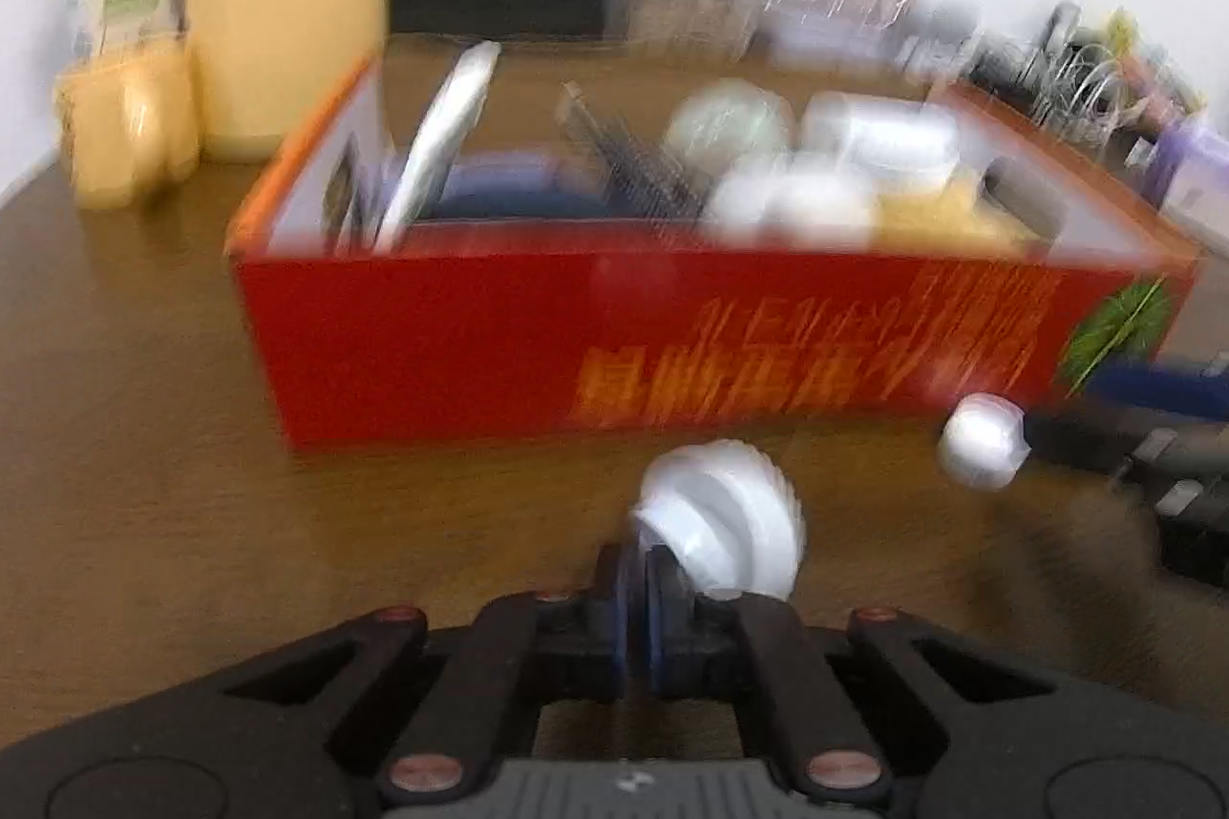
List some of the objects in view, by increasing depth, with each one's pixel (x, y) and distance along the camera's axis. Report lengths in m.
white round object: [731, 521], 0.144 m
red cardboard box: [501, 328], 0.172 m
white round object: [983, 445], 0.209 m
white round object: [905, 147], 0.250 m
yellow cup: [129, 119], 0.284 m
white round object: [725, 123], 0.301 m

